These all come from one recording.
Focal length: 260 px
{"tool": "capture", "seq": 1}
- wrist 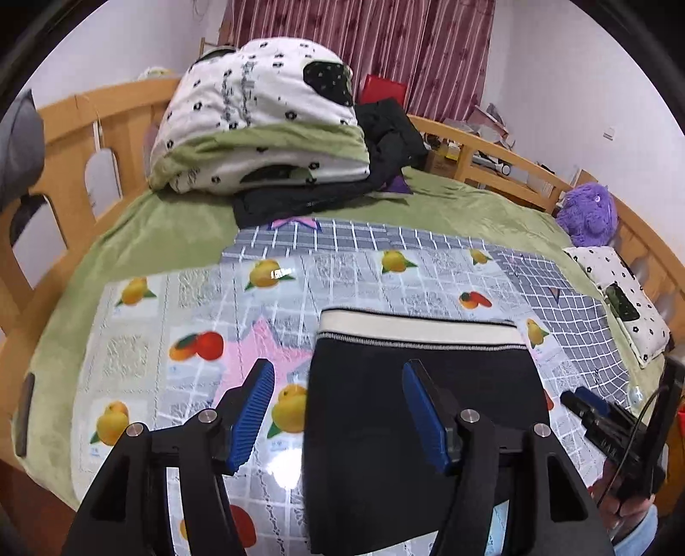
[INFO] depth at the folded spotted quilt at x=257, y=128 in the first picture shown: 49.4cm.
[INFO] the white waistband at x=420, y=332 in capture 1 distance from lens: 32.3cm.
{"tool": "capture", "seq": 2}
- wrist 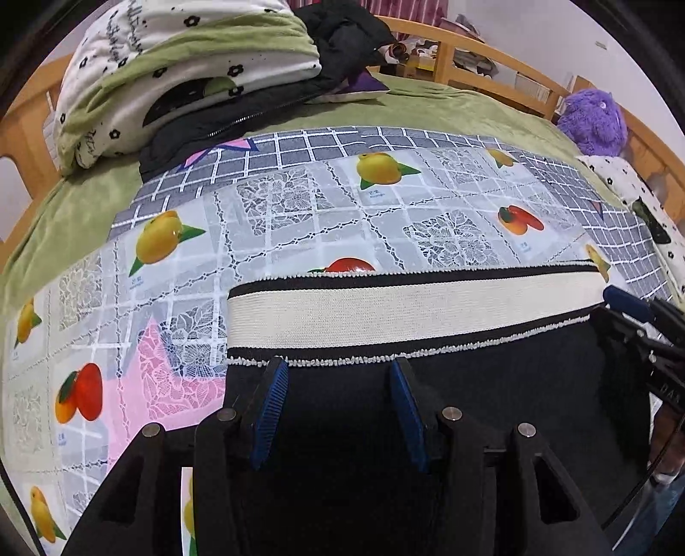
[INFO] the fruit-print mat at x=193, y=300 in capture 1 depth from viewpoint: 37.6cm.
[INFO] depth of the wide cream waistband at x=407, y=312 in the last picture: 12.0cm.
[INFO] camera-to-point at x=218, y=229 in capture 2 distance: 21.9cm.
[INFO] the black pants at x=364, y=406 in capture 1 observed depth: 26.3cm.
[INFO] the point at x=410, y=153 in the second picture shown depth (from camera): 30.0cm.
